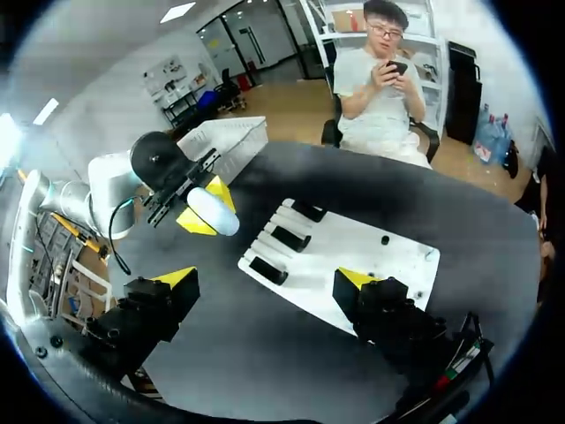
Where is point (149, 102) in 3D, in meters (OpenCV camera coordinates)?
(-2.616, -2.223, 2.885)

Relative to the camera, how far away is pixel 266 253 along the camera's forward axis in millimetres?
304

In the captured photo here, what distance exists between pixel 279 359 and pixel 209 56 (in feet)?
17.978

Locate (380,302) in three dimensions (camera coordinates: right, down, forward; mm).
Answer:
(45, 40, 61)

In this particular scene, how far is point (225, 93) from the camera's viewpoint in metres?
2.946

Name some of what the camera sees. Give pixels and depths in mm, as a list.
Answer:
- stands (287,236): 284 mm
- held case (212,212): 155 mm

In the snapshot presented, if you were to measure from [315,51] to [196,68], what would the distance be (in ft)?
9.271

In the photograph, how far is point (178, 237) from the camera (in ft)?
1.352

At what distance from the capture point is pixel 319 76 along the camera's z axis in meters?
3.008

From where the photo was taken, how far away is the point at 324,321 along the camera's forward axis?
211 millimetres

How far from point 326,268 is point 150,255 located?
1.422 feet

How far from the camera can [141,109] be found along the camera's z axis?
2811 millimetres

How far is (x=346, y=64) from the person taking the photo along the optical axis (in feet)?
2.053

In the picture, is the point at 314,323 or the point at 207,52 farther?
the point at 207,52

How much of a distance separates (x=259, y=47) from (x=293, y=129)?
314.7cm

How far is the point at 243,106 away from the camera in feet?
9.702

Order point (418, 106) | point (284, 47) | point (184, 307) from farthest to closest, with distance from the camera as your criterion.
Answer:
point (284, 47) → point (418, 106) → point (184, 307)

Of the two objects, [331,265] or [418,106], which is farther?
[418,106]
